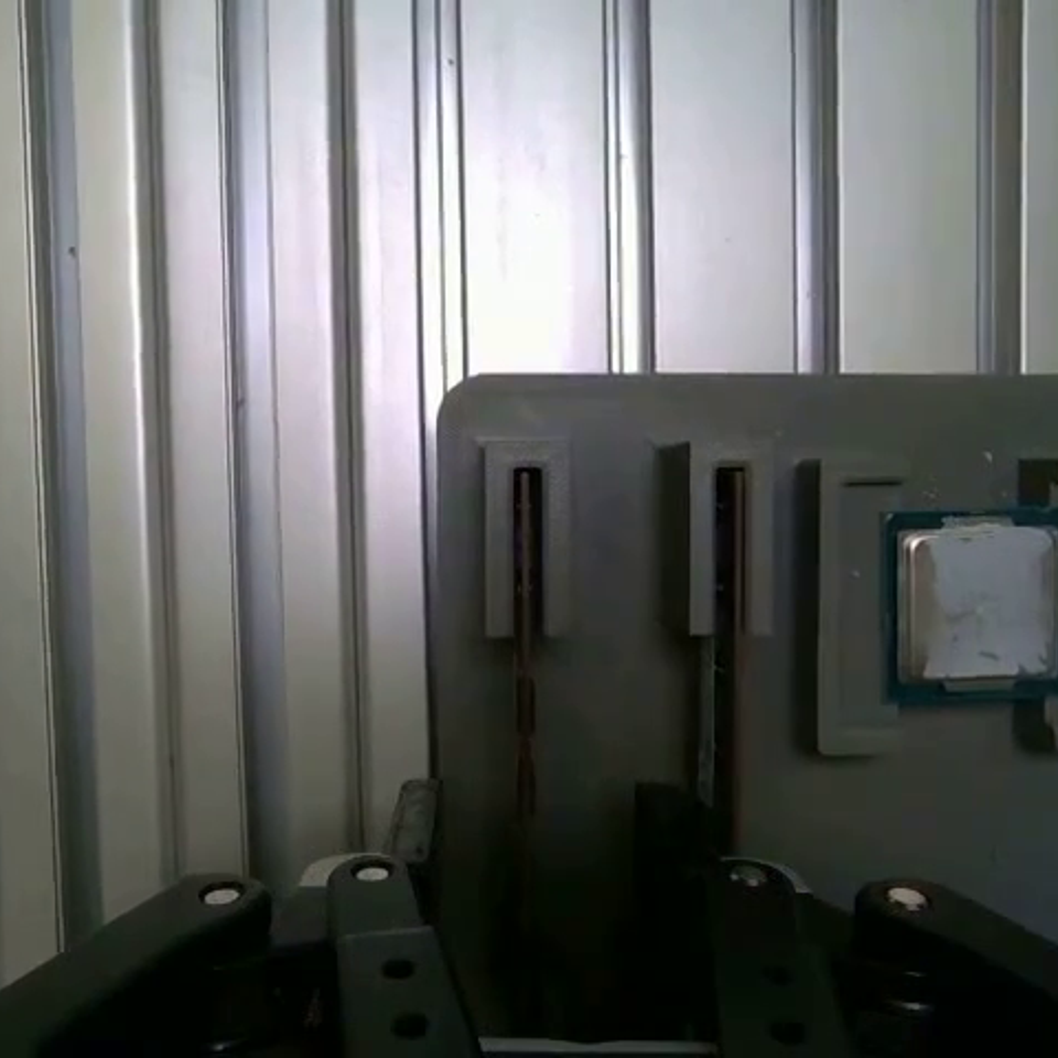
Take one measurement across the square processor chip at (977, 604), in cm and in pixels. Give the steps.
Real span: about 3.6 cm
Edges: (977, 512), (977, 697)
Span in pixels = 697 - 512 = 185 px
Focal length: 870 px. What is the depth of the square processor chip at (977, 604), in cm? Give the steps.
Depth = focal length * real span / span in pixels = 870 * 3.6 / 185 = 16.9 cm
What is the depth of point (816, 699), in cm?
17.1
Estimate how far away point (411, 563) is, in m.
0.181
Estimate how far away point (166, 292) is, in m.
0.179
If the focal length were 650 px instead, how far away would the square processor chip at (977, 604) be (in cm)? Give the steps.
Depth = focal length * real span / span in pixels = 650 * 3.6 / 185 = 12.6 cm
